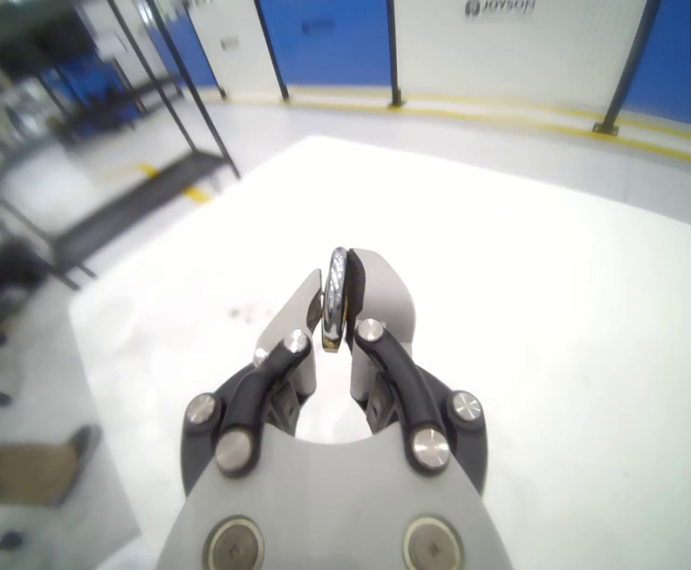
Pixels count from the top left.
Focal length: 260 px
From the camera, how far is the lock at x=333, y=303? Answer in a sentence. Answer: From where the picture was taken, the lock at x=333, y=303 is about 11.3 centimetres away.
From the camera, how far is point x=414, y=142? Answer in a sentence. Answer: From where the picture was taken, point x=414, y=142 is about 173.0 centimetres away.
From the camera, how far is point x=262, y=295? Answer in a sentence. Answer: From where the picture was taken, point x=262, y=295 is about 32.4 centimetres away.
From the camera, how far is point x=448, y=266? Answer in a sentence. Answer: From where the picture was taken, point x=448, y=266 is about 30.4 centimetres away.
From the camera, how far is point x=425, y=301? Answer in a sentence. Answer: From where the picture was taken, point x=425, y=301 is about 28.2 centimetres away.
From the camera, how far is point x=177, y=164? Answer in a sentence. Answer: From where the picture was taken, point x=177, y=164 is about 113.4 centimetres away.
